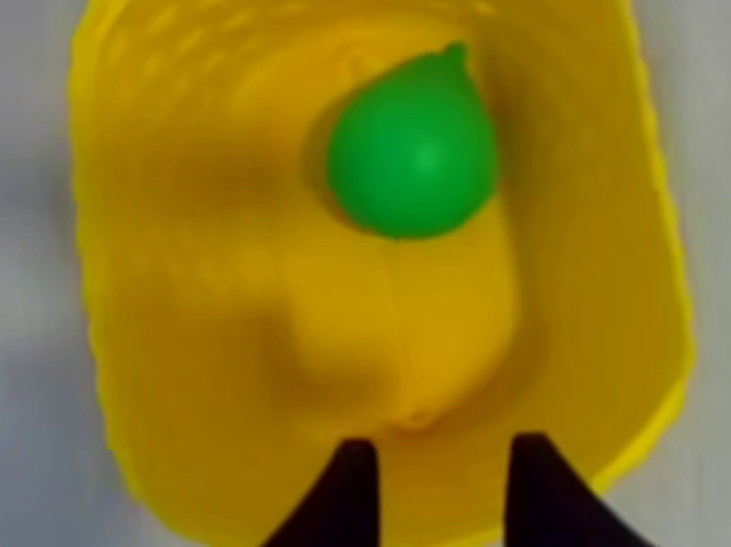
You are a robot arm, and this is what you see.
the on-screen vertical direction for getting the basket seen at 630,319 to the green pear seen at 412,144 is up
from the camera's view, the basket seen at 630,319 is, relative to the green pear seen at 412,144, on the right.
